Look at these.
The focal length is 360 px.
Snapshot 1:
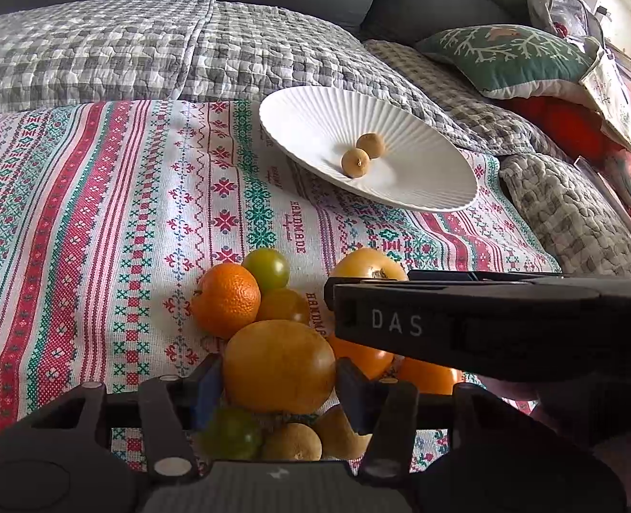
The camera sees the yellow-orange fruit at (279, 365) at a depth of 12.6 cm.
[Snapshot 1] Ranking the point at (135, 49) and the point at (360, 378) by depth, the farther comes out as the point at (135, 49).
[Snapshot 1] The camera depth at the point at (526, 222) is 39.2 cm.
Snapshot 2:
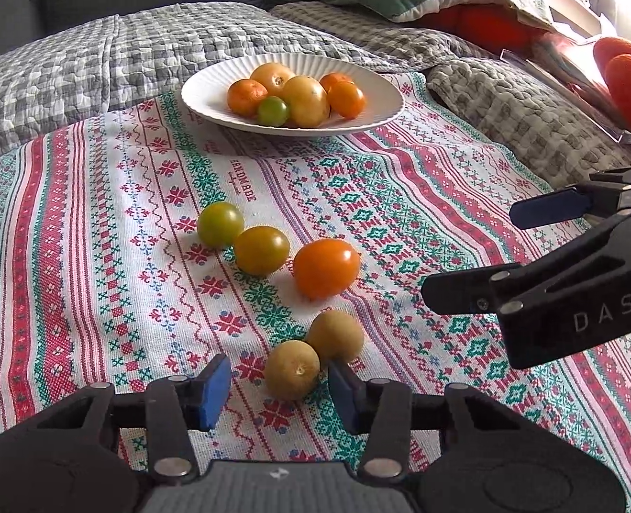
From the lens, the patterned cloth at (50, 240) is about 19.1 cm away.
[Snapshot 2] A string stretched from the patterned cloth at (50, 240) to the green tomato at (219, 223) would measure 12.1 cm.
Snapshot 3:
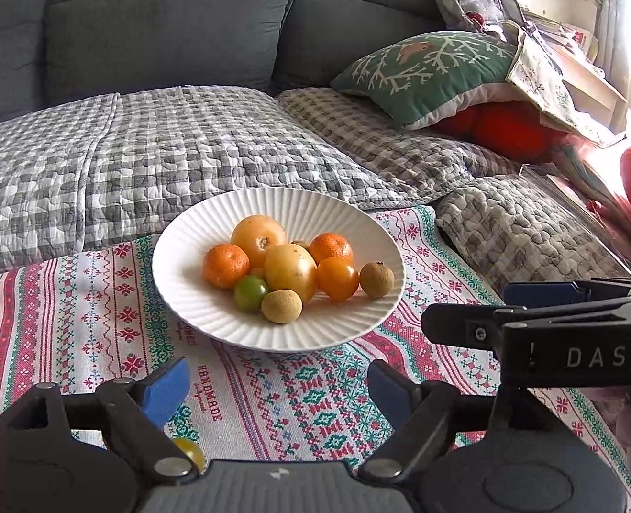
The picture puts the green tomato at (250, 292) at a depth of 26.1 cm.
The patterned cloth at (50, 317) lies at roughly 23.9 cm from the camera.
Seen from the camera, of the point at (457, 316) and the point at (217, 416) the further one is the point at (217, 416).
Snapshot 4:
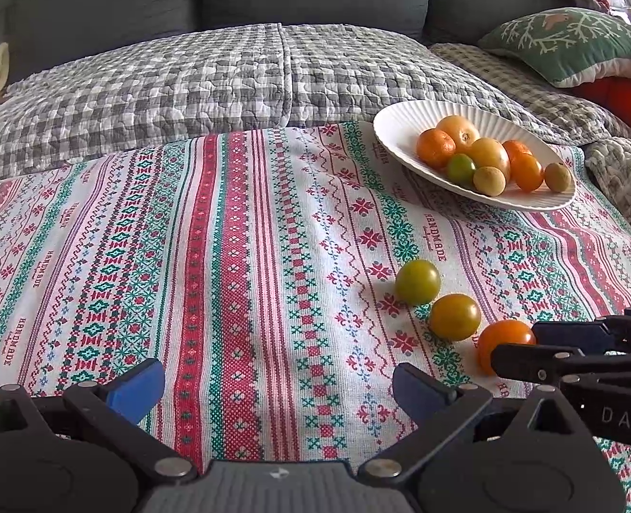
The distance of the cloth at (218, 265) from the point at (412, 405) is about 15.3 cm.
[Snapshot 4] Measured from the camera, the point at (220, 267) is 22.3 cm away.
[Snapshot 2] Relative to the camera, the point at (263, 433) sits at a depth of 14.3 cm.
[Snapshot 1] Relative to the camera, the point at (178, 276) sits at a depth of 19.2 cm.
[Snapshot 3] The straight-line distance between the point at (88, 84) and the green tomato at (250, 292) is 69.7 cm.
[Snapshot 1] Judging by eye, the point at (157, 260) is 19.0 cm from the camera.
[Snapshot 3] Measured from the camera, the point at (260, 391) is 22.3 cm away.
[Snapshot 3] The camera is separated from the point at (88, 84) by 60.3 cm.
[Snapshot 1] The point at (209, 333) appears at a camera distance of 17.7 cm.
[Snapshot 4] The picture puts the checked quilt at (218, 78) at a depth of 35.9 cm.
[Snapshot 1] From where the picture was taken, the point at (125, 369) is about 14.5 cm away.
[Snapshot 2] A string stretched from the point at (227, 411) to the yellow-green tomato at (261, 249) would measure 8.9 cm.
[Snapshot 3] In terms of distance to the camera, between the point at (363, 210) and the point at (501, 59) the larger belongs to the point at (501, 59).
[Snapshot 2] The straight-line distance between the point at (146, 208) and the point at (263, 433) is 17.1 cm.
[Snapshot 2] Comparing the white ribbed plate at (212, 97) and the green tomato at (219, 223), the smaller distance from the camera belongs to the green tomato.
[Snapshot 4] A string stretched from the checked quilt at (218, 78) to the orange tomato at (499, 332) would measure 36.9 cm.
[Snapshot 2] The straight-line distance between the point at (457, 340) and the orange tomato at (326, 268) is 8.5 cm.
